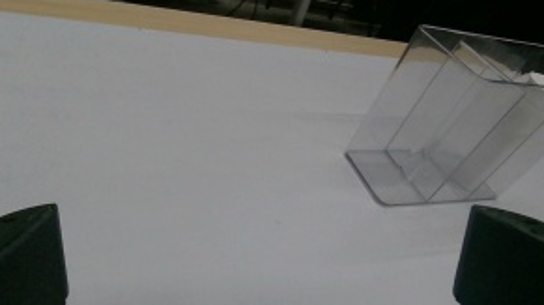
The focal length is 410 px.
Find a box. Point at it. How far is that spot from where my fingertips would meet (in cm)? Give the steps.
Where the fingertips would meet: pixel (268, 242), depth ≈ 11.4 cm
Box: pixel (462, 122), depth ≈ 23.6 cm
Ahead = object depth - fingertip depth = 23.6 - 11.4 = 12.2 cm
Right of the fingertips ≈ 12.4 cm
Down from the fingertips ≈ -6.2 cm
Total distance = √(ahead² + right² + down²) = √(12.2² + 12.4² + (-6.2)²) = 18.5 cm
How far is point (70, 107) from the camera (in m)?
0.269
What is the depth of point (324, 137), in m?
0.327
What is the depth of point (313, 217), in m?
0.261
